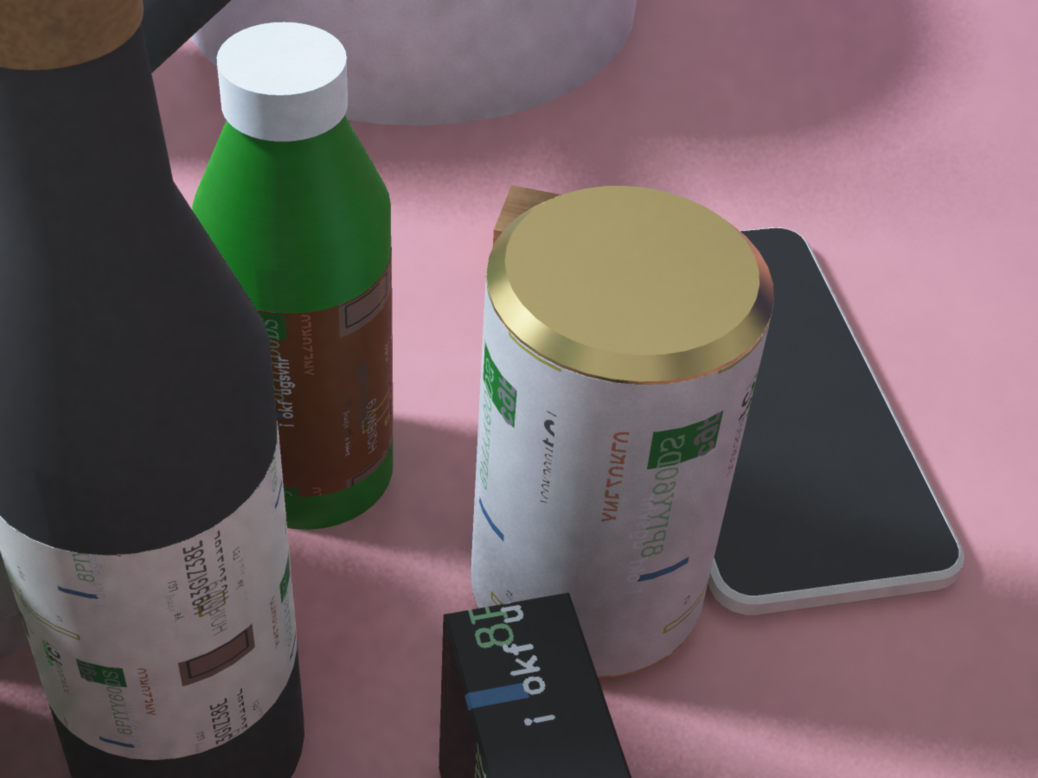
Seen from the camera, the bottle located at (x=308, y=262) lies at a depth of 36.8 cm.
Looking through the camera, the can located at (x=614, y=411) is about 33.0 cm away.
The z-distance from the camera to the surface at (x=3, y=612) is 39.2 cm.
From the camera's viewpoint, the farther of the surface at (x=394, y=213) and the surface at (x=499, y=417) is the surface at (x=394, y=213).
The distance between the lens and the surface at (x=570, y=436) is 33.9 cm.
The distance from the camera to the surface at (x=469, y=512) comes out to 44.8 cm.
